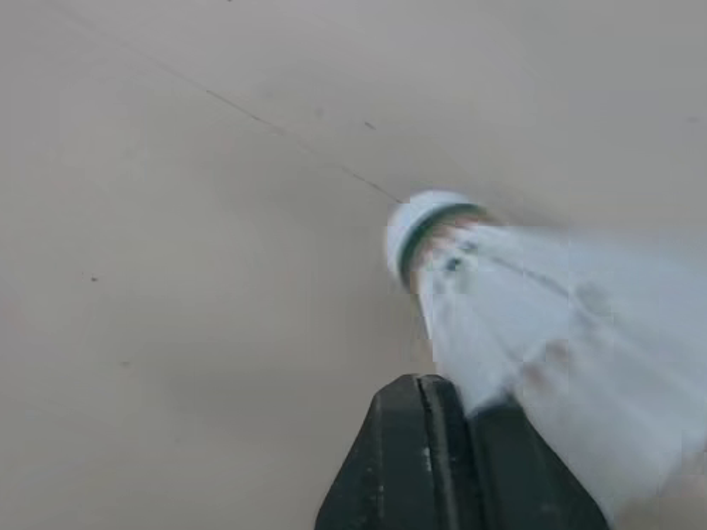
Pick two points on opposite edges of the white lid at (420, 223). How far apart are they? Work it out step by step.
Physical span ~ 2.0 cm
Edge pixels: (388, 260), (449, 192)
Span in pixels = sqrt((449 - 388)**2 + (260 - 192)**2) = 91 px
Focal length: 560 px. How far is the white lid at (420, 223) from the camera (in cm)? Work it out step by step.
Depth = focal length * physical span / span in pixels = 560 * 2.0 / 91 = 12.3 cm
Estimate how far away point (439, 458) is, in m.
0.066
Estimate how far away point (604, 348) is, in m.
0.095
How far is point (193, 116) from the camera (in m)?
0.176
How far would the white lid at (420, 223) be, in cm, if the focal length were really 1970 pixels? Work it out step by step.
Depth = focal length * physical span / span in pixels = 1970 * 2.0 / 91 = 43.3 cm
